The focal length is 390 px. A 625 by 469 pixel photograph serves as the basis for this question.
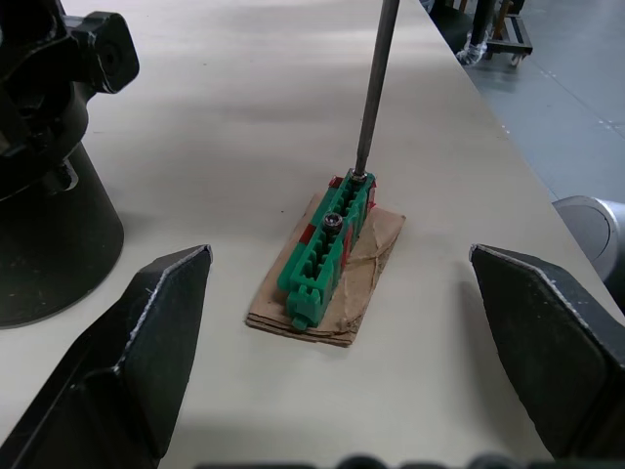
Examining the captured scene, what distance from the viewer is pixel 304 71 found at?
7.74 inches

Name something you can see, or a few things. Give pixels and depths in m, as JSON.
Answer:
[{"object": "green-and-tan block", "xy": [328, 258], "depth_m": 0.093}]

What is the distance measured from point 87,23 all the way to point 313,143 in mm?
94

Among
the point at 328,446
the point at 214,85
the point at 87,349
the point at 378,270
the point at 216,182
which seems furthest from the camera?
the point at 214,85

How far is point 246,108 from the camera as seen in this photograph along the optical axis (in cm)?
17.1

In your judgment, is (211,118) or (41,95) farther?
(211,118)

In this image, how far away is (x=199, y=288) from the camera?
0.091 m

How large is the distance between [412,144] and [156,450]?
0.132 metres

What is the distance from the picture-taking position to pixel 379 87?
7.9 cm

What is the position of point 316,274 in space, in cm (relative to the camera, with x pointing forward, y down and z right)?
(9.5, 1.1, 0.1)

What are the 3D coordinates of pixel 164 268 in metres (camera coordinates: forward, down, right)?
(0.077, 0.008, -0.029)

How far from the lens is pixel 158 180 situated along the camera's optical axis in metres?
0.136

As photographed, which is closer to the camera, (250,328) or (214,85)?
(250,328)

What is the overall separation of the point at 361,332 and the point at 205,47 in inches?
7.44

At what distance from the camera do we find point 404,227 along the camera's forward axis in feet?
0.401

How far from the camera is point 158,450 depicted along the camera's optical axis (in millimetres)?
64

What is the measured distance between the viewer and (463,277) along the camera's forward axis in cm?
10.9

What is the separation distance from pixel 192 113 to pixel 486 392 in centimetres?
15.0
